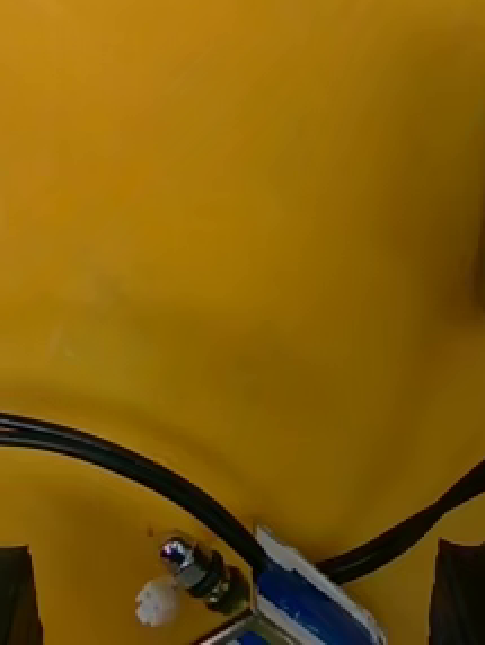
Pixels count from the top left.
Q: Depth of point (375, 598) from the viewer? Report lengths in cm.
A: about 13.5 centimeters
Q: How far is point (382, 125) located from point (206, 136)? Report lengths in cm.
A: about 2.1 centimeters
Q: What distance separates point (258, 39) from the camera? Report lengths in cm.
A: about 10.2 centimeters
